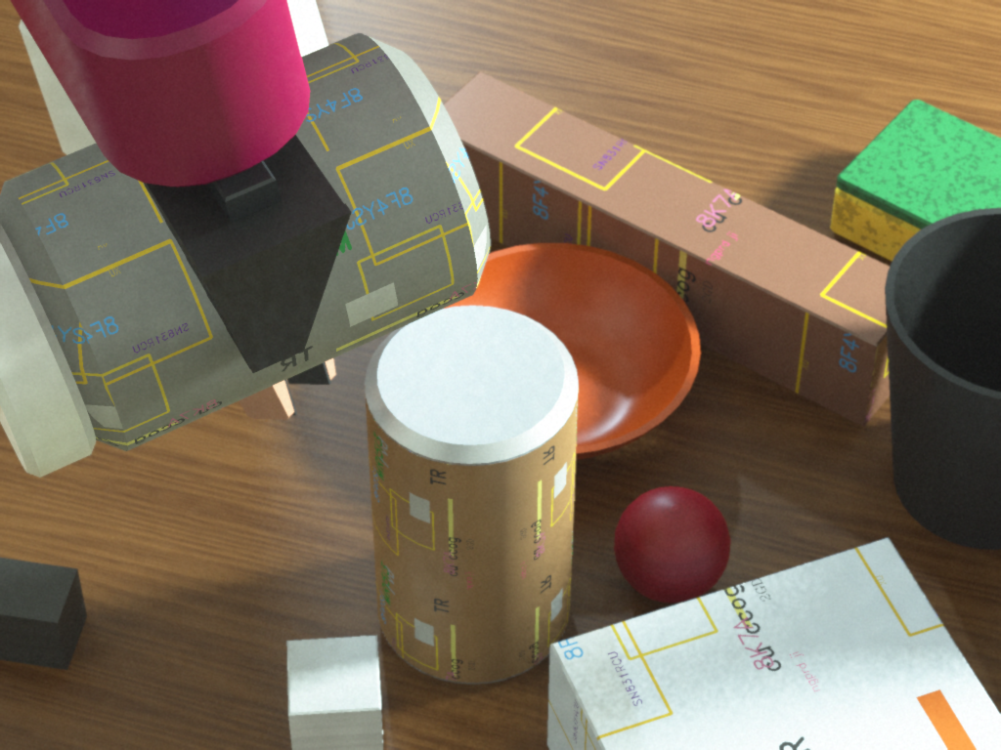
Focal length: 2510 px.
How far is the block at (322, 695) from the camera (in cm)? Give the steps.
True size ≈ 2.9 cm
Opposite edges: (288, 697), (379, 692)
Size in pixels = sqrt((379 - 288)^2 + (697 - 692)^2) = 91 px
Distance from the camera = focal length * true size / size in pixels = 2510 * 2.9 / 91 = 80.0 cm
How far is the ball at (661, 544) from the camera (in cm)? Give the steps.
True size ≈ 3.9 cm
Opposite edges: (614, 544), (729, 544)
Size in pixels = 729 - 614 = 115 px
Distance from the camera = focal length * true size / size in pixels = 2510 * 3.9 / 115 = 85.1 cm
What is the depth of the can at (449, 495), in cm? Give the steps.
True size ≈ 6.4 cm
Opposite edges: (370, 495), (573, 495)
Size in pixels = 573 - 370 = 203 px
Distance from the camera = focal length * true size / size in pixels = 2510 * 6.4 / 203 = 79.1 cm
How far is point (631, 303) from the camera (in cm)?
94.0
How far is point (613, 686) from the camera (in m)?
0.774
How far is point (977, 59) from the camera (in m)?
1.060
